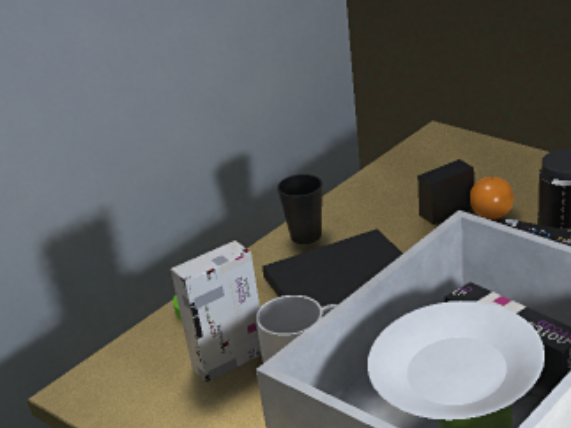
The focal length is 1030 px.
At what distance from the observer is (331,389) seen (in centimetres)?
123.7

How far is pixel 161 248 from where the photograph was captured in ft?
5.626

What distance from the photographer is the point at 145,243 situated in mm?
1684

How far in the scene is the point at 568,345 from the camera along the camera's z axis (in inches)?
46.51

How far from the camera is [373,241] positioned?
4.967 ft

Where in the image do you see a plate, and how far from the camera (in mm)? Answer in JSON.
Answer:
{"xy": [455, 359], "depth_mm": 1151}

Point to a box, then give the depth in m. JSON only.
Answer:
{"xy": [444, 191], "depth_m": 1.557}

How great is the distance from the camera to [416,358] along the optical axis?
1166 mm

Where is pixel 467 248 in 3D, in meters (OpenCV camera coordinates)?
(0.246, 0.046, 1.377)

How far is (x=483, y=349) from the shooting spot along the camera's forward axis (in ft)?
3.796

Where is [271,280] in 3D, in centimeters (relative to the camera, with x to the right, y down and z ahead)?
(-2.0, 9.4, 146.6)

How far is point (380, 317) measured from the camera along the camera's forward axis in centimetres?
127.6
